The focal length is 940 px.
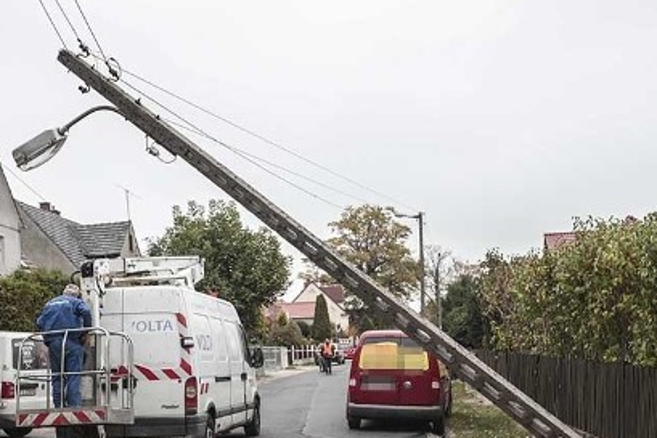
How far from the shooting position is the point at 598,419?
1445 cm

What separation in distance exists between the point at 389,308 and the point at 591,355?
24.1 feet

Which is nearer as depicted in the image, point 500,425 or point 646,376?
point 646,376

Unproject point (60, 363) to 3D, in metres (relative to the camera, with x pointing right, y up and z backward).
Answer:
(-3.32, -1.79, -11.42)

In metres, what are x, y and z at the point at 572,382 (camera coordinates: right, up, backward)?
(4.11, -2.77, -16.12)

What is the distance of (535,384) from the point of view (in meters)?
19.4

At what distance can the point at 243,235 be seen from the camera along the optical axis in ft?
131

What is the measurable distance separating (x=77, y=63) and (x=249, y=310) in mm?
26680

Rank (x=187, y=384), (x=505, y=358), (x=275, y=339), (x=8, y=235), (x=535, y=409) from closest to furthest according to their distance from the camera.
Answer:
(x=535, y=409), (x=187, y=384), (x=505, y=358), (x=8, y=235), (x=275, y=339)

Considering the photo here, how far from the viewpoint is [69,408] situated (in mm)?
11229

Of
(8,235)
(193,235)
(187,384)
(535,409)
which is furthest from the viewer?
(193,235)

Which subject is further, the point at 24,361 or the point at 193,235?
the point at 193,235

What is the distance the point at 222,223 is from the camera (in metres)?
39.6

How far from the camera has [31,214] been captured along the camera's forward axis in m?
40.3

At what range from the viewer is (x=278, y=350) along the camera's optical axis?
57.7 m

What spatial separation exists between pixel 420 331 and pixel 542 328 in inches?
396

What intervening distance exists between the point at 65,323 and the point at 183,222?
95.6 feet

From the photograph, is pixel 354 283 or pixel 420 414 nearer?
pixel 354 283

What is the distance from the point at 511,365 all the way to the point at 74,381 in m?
13.7

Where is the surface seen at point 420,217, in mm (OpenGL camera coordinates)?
(4080, 61, -42568)

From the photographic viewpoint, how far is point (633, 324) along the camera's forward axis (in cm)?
1507

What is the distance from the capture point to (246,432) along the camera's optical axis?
655 inches

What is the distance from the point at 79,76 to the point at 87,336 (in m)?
4.83
